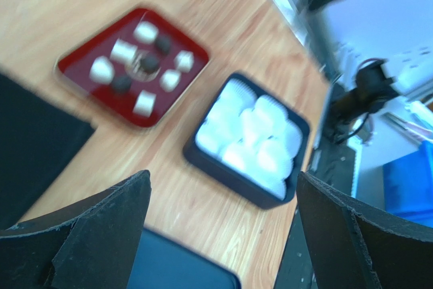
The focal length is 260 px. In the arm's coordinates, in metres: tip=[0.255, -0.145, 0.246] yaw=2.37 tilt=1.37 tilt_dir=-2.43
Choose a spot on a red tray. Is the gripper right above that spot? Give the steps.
Red tray: pixel (66, 63)
Going straight down, the gripper lands at: (150, 236)
Error right in the picture: about -0.157 m
Error up in the picture: about 0.227 m
Picture right, in the arm's axes = (cos(yaw), sin(yaw)) = (cos(2.37), sin(2.37)) = (-0.717, 0.697)
Picture up, in the arm's axes = (-sin(yaw), cos(yaw)) = (-0.697, -0.717)
Move = error right * picture right + error up * picture up = -0.157 * (-0.717, 0.697) + 0.227 * (-0.697, -0.717) = (-0.046, -0.272) m
New position = tip + move = (0.255, -0.145) + (-0.046, -0.272) = (0.209, -0.417) m
Length of the move = sqrt((-0.046)^2 + (-0.272)^2) = 0.276 m
Lined up (within 0.02 m)? 0.276 >= 0.02, so no
